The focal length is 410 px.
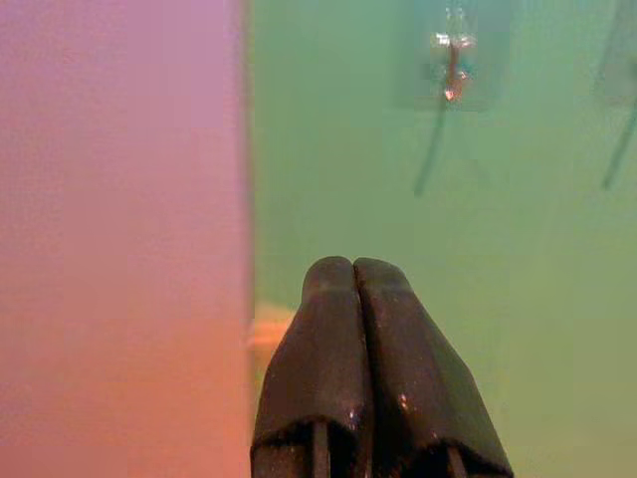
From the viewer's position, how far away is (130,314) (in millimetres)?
260

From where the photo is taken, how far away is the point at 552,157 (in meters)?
0.217

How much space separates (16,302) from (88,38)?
0.563 feet

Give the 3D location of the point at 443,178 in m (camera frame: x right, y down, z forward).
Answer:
(0.066, -0.033, 0.219)

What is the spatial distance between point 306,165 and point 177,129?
0.070m

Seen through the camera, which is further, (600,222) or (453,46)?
(600,222)

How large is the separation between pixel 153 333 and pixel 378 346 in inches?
9.41

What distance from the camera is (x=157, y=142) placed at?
0.214 m

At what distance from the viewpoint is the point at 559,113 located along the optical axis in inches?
8.18

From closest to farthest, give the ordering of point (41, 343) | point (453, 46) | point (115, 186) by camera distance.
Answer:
point (453, 46), point (115, 186), point (41, 343)

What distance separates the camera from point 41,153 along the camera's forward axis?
21.5cm

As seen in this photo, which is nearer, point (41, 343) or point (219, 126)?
point (219, 126)

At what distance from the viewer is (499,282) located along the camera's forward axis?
246 millimetres

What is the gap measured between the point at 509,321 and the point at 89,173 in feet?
0.877

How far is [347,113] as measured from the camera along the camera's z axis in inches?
8.00

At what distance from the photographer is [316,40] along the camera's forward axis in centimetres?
18.9

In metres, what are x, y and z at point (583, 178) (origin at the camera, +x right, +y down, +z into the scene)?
(0.146, -0.034, 0.222)

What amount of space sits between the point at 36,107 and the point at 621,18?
0.963 ft

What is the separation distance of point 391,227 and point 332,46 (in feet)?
0.327

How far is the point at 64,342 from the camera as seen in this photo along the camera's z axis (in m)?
0.269

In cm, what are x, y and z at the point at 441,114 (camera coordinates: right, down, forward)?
(6.1, -6.5, 20.6)

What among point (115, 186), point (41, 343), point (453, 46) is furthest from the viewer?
point (41, 343)

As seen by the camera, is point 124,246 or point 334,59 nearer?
point 334,59
